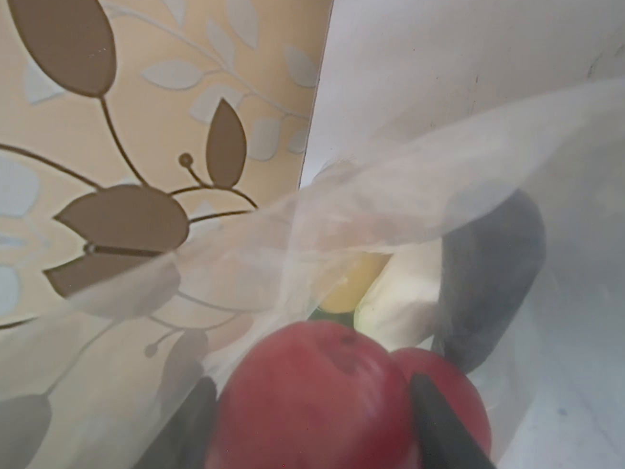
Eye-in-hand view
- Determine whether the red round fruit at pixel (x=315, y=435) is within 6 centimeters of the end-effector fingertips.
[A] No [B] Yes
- [B] Yes
